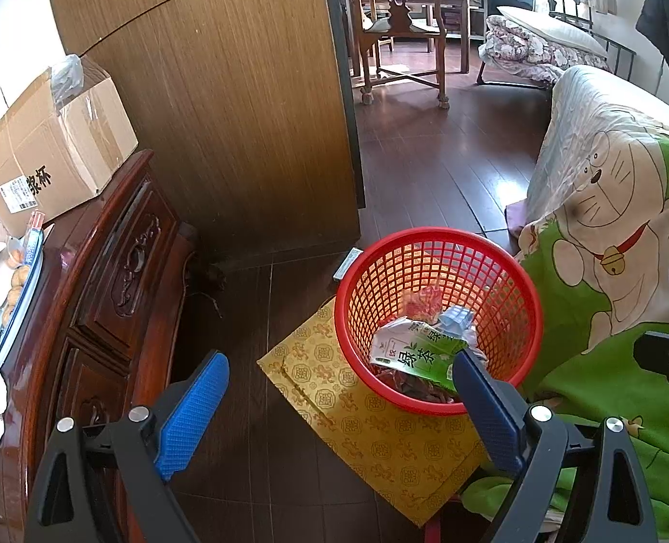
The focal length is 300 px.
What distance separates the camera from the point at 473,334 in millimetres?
328

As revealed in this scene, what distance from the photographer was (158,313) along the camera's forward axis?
458 millimetres

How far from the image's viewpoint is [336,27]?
389 mm

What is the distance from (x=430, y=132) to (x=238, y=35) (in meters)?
0.984

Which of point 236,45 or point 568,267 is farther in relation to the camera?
point 236,45

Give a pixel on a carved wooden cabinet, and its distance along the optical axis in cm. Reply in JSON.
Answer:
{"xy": [114, 290], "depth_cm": 35.3}

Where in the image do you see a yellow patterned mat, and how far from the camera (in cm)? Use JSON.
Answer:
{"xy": [365, 425], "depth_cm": 36.5}

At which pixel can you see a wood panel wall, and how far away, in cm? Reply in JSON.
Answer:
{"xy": [244, 112], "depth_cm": 49.7}

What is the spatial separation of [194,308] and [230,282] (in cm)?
12.4

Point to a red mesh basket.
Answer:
[374, 281]

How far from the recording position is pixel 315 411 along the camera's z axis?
0.388 meters

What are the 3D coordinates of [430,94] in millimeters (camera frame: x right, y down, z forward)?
(551, -1023, 1429)

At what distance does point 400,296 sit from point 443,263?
75mm

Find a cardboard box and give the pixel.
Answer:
[52, 146]

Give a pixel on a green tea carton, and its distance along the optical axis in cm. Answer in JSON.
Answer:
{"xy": [418, 353], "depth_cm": 29.5}

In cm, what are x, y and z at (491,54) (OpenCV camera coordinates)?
(88.4, -124.4, 117.4)

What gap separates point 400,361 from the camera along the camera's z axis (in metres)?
0.291

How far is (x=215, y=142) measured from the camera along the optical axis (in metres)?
0.536

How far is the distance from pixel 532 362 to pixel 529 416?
7.60 inches

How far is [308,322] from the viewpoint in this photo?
1.559 feet

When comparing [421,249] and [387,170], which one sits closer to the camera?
[421,249]

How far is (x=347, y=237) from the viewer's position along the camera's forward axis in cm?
79.6

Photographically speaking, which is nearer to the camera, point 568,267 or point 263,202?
point 568,267
